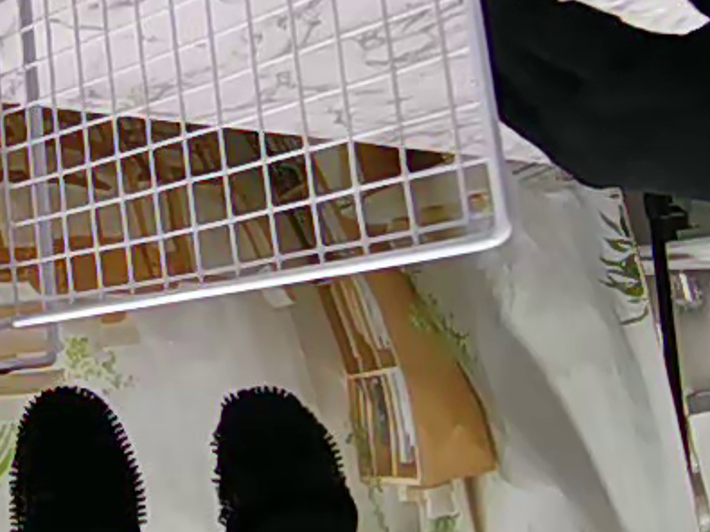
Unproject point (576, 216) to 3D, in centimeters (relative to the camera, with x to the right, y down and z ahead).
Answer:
(30.9, -7.5, 154.4)

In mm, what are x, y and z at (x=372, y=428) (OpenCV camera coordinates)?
(13, 178, 1126)

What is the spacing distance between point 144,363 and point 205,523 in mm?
154

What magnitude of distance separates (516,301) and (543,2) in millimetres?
1085

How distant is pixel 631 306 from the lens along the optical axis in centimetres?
154.0

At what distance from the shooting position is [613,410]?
149.4 centimetres

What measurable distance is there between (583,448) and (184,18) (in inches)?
42.57

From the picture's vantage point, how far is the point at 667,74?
382 millimetres

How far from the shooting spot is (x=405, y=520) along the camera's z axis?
1.136 m

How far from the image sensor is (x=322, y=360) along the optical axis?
109.5 centimetres

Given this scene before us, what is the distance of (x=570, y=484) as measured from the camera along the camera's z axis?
4.601 feet

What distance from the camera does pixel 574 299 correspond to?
150.0 centimetres

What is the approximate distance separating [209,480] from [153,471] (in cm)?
6.8

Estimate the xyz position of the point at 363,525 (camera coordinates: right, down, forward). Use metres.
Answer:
(0.003, 0.272, 1.079)

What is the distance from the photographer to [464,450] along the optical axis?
1244 mm

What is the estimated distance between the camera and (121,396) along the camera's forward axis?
0.862 metres

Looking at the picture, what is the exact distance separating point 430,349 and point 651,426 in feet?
1.403
